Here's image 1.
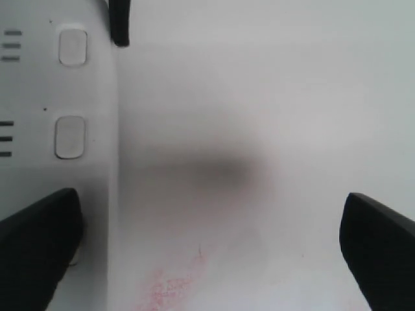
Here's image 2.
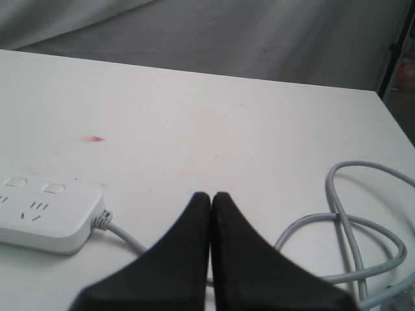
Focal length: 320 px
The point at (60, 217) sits 29.8 cm from the camera.
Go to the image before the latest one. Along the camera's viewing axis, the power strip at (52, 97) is 12.6 cm out.
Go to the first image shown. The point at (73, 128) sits 12.5 cm from the camera.
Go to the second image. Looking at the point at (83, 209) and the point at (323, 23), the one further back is the point at (323, 23).
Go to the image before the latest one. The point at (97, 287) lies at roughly 11.7 cm from the camera.
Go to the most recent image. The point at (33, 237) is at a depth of 28.1 cm.
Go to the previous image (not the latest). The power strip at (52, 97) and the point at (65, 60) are 1.6 cm apart.
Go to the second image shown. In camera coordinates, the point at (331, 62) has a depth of 118.0 cm.
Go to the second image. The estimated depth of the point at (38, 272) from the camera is 28.8 cm.
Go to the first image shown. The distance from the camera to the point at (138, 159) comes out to 15.0 cm.
